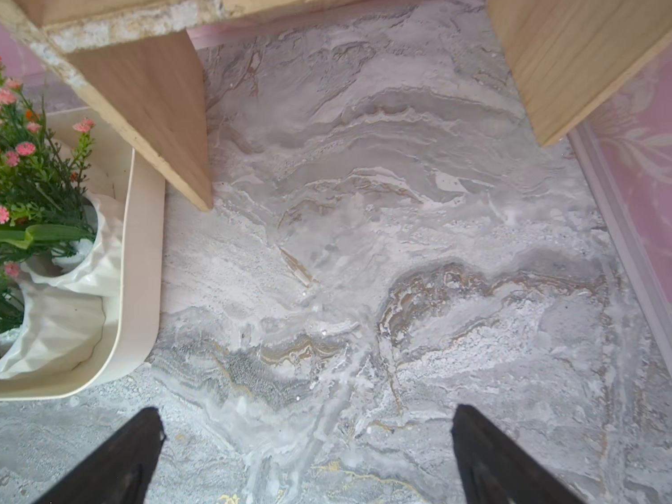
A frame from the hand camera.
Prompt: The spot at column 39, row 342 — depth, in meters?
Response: 0.228

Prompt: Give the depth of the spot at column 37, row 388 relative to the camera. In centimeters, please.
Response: 23.6

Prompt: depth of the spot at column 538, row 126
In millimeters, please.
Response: 357

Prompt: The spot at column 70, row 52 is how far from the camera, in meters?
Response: 0.144

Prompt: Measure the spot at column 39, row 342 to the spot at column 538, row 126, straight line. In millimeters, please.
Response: 527

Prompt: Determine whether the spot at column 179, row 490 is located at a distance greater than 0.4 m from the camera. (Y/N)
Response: N.

